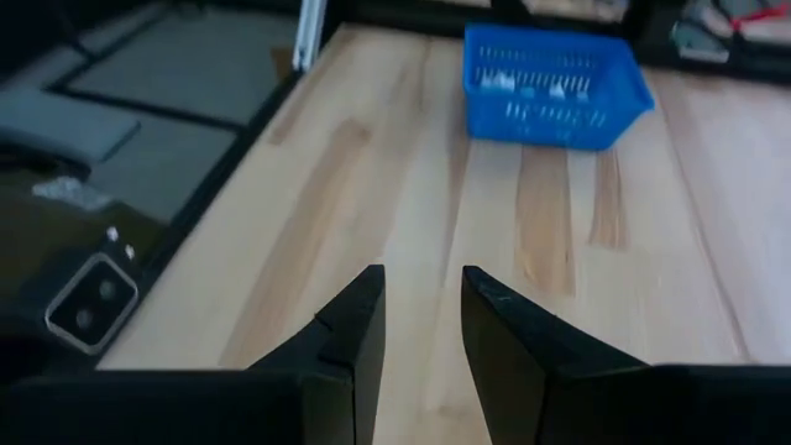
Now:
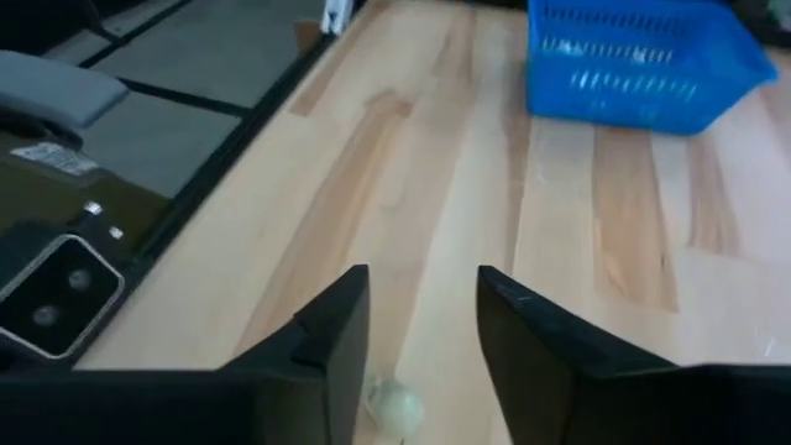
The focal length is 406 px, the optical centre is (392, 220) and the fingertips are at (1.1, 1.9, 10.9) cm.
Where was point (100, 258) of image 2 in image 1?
[121, 272]
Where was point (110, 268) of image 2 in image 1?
[128, 280]
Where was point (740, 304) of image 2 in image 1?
[623, 287]
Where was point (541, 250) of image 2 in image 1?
[472, 251]
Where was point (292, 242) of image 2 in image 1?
[271, 254]
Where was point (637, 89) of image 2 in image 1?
[555, 118]
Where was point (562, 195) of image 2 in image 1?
[492, 204]
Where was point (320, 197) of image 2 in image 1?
[293, 216]
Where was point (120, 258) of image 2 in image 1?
[134, 272]
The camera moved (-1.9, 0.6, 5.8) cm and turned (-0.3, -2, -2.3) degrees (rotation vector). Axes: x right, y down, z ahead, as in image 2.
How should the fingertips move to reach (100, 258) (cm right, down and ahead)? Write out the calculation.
In image 1: (121, 272)
Lens distortion: small
Corrected for the turn = (121, 272) rotated by (0.3, 2, 2.3) degrees = (139, 258)
Shift in x = 139 - 100 = 39 px
Pixels from centre = 139 - 392 = -253 px
Depth = (focal length * move right - pixels from centre * move ahead) / shift = (406 * (-1.9) - (-253) * 5.8) / 39 = (-771.4 - (-1467.4)) / 39 = 696 / 39 = 17.8 cm
Right of the camera = (x - centre x) * depth / focal length = (100 - 392) * 17.8 / 406 = -12.8 cm
Down from the camera = (y - centre y) * depth / focal length = (258 - 220) * 17.8 / 406 = 1.7 cm
From the fingertips = (right, down, depth) - fingertips = (-12.8, 1.7, 17.8) - (1.1, 1.9, 10.9) = (-13.9, -0.2, 6.9) cm
Between the fingers? no
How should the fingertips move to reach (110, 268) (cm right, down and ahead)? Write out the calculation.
In image 1: (128, 280)
Lens distortion: small
Corrected for the turn = (128, 280) rotated by (0.3, 2, 2.3) degrees = (146, 266)
Shift in x = 146 - 110 = 36 px
Pixels from centre = 146 - 392 = -246 px
Depth = (focal length * move right - pixels from centre * move ahead) / shift = (406 * (-1.9) - (-246) * 5.8) / 36 = (-771.4 - (-1426.8)) / 36 = 655.4 / 36 = 18.2 cm
Right of the camera ~ -12.8 cm
Down from the camera ~ 2.2 cm
From the fingertips = (right, down, depth) - fingertips = (-12.8, 2.2, 18.2) - (1.1, 1.9, 10.9) = (-13.9, 0.3, 7.3) cm
Between the fingers? no
